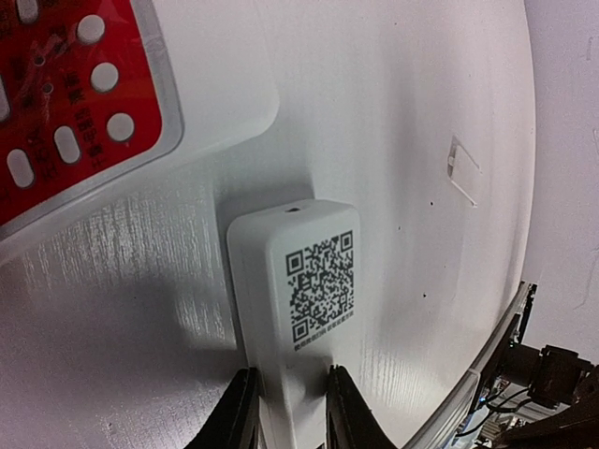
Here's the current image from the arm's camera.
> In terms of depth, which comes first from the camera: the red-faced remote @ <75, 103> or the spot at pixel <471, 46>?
the red-faced remote @ <75, 103>
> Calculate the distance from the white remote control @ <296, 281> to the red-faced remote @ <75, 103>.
2.5 in
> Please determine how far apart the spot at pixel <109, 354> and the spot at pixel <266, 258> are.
1.9 in
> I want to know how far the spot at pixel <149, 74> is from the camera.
2.0 in
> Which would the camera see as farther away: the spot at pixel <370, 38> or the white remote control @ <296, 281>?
the spot at pixel <370, 38>
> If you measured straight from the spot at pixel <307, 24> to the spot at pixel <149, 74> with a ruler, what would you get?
2.5 in
